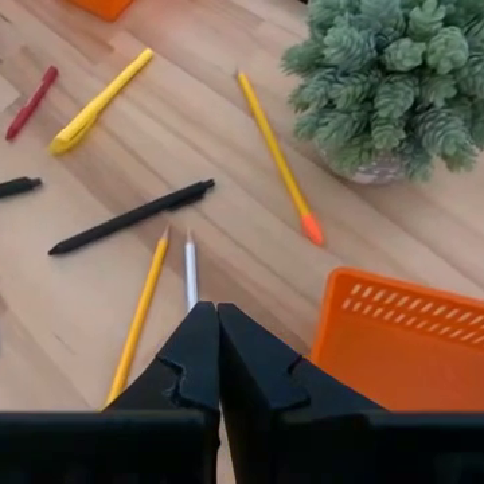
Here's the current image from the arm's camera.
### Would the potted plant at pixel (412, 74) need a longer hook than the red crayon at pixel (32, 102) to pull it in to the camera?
no

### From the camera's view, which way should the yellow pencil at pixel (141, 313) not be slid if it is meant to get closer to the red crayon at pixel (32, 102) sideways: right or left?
right

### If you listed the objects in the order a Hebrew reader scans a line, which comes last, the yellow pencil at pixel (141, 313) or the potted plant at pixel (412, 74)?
the yellow pencil

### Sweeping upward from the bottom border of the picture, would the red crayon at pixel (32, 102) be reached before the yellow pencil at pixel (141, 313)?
no

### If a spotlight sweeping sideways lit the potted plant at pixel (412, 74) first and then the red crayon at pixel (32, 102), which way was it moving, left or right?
left

